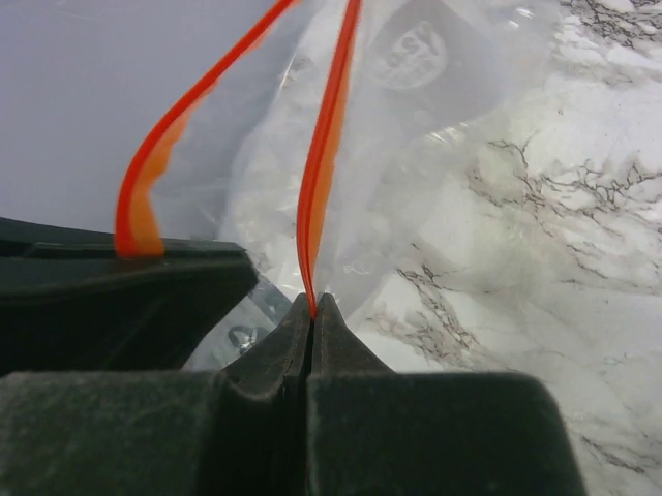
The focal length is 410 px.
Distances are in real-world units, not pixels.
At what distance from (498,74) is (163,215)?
0.413 metres

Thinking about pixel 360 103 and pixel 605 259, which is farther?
pixel 360 103

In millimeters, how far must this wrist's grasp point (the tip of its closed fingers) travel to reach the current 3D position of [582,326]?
186

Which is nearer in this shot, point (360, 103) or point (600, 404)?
point (600, 404)

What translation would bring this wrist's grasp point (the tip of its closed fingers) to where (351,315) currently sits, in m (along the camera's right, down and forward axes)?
(0.022, 0.039, 0.215)

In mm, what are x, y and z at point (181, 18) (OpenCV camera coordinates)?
(-162, -247, 427)

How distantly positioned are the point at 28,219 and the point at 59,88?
14.1 centimetres

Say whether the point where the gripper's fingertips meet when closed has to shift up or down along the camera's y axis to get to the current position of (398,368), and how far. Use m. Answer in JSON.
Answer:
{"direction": "down", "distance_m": 0.075}

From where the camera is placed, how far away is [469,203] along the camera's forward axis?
30.4 centimetres

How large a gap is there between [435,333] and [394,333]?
0.037m

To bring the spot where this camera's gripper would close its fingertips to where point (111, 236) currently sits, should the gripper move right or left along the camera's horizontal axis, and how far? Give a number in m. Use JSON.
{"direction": "left", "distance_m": 0.062}

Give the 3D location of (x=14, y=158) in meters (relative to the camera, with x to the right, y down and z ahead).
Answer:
(-0.311, -0.090, 0.392)

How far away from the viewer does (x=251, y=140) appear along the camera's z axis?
1.711 ft

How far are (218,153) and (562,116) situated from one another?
0.396 meters

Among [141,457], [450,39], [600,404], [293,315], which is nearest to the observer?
[141,457]

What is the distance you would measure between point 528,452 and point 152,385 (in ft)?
0.099

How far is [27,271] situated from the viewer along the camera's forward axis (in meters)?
0.094

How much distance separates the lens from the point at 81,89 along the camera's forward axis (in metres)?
0.400

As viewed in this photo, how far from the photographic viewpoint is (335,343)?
9.5cm

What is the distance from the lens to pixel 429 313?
1.028 feet

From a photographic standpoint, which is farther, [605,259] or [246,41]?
[246,41]

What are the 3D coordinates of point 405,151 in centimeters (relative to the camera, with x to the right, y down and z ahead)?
(6.2, -8.5, 34.9)

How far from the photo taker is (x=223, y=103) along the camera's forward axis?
1.631 ft

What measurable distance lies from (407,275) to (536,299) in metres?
0.100

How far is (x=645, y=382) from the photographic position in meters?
0.221

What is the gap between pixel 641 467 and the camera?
218 mm

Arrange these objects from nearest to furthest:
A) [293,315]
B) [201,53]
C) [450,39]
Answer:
[293,315] < [450,39] < [201,53]
